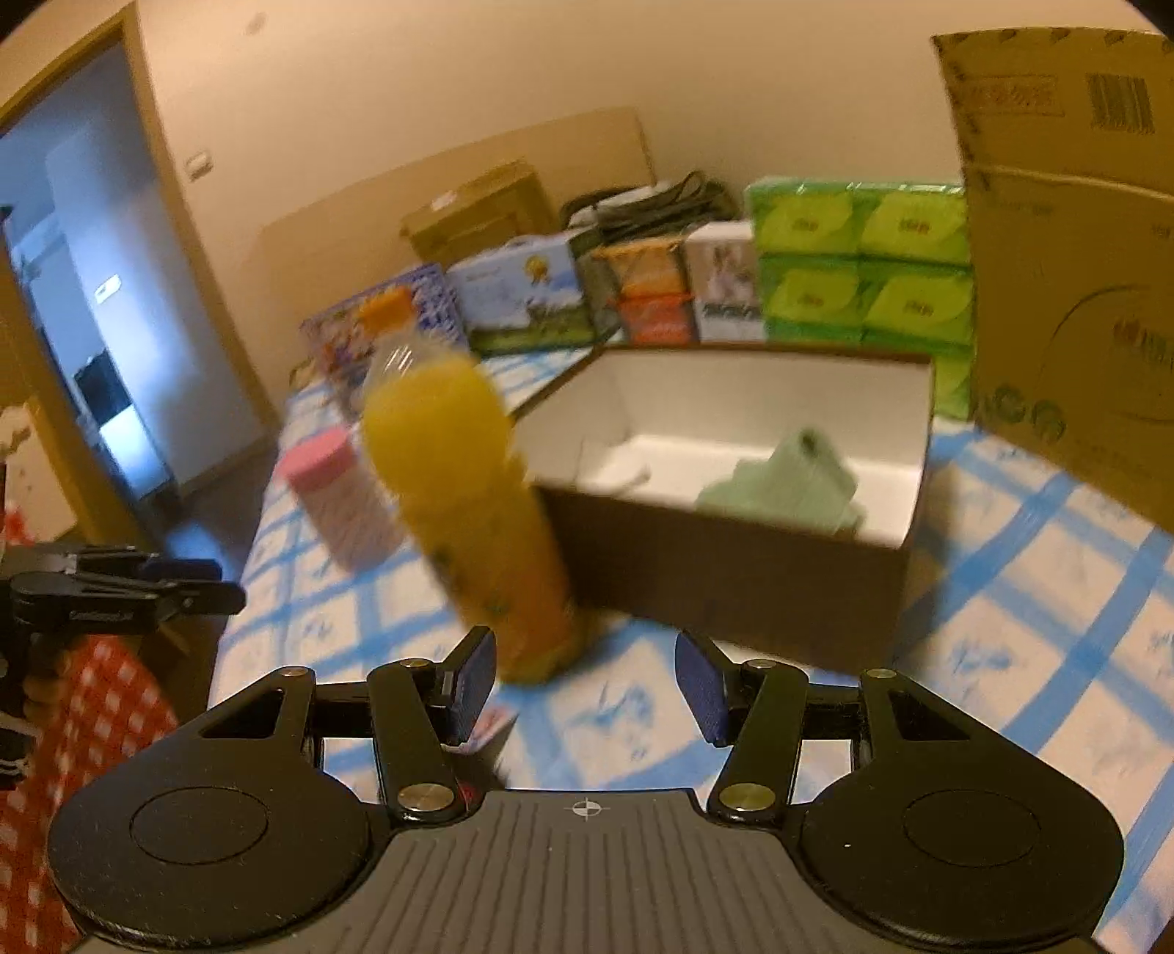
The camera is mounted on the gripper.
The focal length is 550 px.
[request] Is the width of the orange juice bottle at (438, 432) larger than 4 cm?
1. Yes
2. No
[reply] 1.
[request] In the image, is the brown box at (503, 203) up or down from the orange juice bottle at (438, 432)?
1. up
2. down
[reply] 1.
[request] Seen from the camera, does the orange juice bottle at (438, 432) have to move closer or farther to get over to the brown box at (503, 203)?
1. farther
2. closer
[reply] 1.
